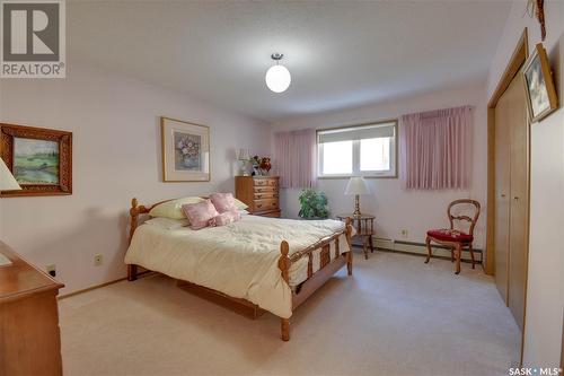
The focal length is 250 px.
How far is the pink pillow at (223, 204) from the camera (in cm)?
360.7
